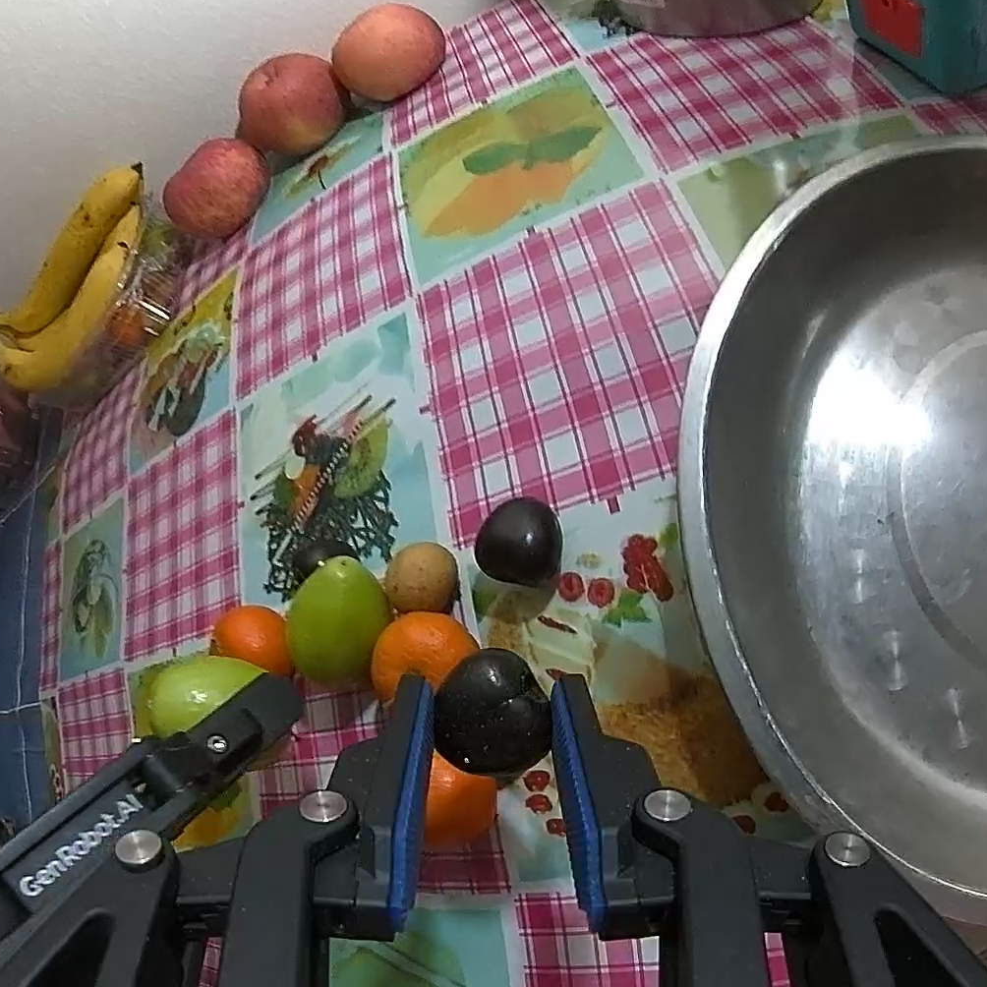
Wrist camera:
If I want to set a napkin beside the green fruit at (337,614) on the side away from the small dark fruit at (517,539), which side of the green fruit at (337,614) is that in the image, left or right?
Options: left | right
left
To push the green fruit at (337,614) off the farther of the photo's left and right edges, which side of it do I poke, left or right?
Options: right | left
left
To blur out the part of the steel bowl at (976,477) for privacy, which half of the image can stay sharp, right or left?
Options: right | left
left
